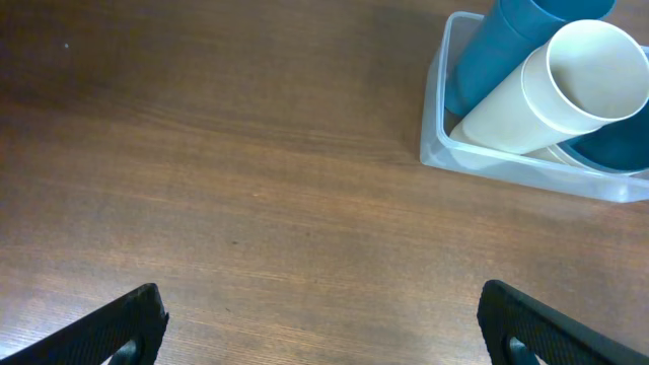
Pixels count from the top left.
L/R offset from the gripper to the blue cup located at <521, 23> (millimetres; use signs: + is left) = -182
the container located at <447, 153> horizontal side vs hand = right
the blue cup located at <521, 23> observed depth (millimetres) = 301
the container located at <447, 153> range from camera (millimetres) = 383
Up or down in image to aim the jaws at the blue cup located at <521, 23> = up
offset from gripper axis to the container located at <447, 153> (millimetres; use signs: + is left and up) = (-143, -66)
